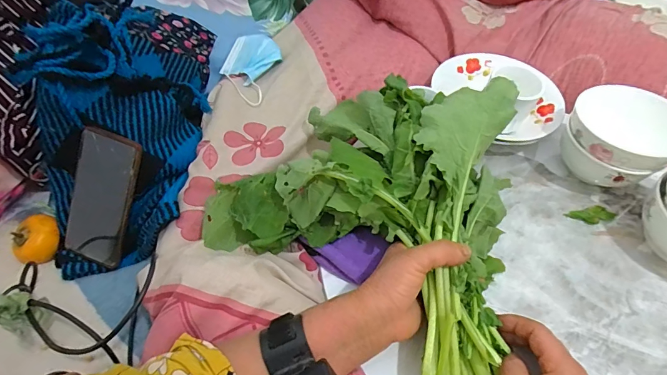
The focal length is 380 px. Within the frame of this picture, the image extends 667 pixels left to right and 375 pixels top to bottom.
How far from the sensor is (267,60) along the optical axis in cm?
57.8

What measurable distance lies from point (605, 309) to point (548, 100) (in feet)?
0.94

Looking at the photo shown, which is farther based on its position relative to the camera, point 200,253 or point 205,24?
point 205,24

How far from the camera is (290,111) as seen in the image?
0.51 metres

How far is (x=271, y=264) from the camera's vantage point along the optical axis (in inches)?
14.95

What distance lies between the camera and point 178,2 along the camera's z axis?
0.59 m

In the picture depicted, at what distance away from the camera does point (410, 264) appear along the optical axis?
1.025 ft

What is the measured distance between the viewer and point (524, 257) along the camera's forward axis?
0.42 metres

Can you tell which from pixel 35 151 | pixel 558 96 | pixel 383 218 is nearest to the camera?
pixel 383 218

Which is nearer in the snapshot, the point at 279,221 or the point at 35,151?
the point at 279,221

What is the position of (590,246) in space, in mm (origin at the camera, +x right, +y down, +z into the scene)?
(293, 68, 431)

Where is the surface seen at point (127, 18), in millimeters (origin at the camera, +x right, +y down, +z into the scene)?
(-274, -225, 506)

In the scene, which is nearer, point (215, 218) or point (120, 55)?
point (215, 218)

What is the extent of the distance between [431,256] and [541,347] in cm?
11.2

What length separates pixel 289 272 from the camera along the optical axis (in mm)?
382

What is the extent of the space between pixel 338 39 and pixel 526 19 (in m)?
0.31

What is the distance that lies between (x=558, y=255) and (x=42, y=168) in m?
0.62

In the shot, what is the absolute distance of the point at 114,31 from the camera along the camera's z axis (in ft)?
1.58

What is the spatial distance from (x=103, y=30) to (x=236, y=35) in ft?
0.65

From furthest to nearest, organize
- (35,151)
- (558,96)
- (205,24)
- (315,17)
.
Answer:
(315,17), (205,24), (558,96), (35,151)

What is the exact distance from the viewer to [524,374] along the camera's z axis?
302mm

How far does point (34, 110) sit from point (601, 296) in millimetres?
651

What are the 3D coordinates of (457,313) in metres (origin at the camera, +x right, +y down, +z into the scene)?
(0.104, 0.106, 0.315)
